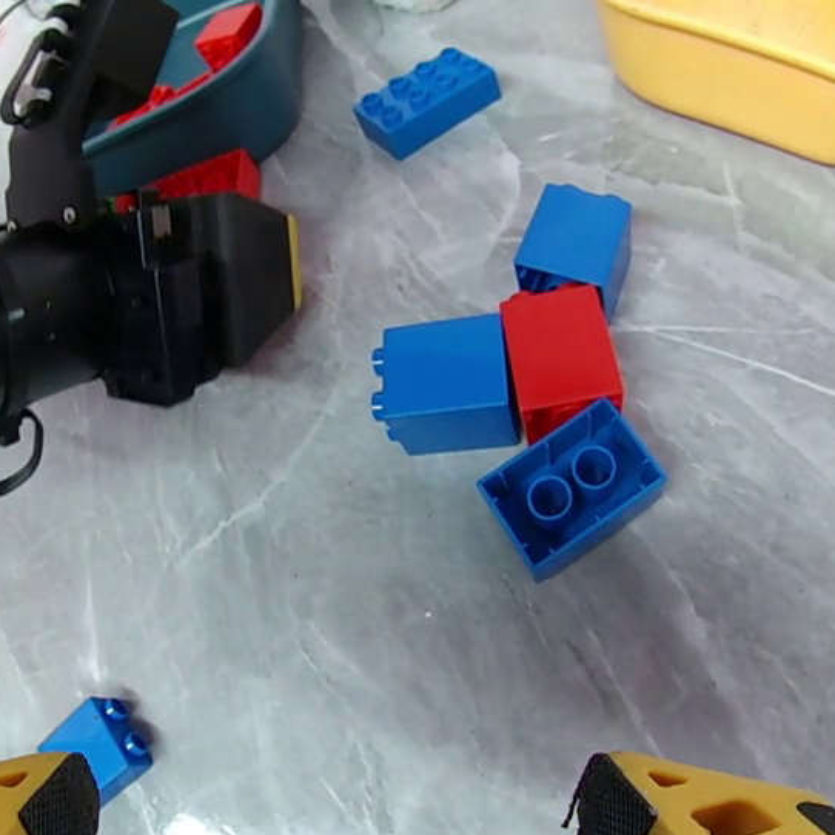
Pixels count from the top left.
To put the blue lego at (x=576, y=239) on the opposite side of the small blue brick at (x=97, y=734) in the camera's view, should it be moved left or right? left
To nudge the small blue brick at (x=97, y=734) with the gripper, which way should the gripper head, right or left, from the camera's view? left
